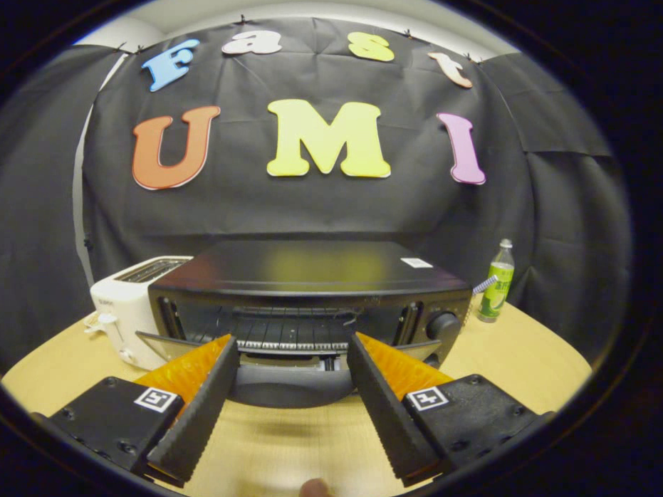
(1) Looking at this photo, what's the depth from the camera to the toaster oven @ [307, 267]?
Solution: 24.0 cm.
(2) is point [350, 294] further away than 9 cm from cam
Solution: Yes.
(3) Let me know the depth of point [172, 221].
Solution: 53.0 cm.
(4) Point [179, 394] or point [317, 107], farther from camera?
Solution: Point [317, 107].
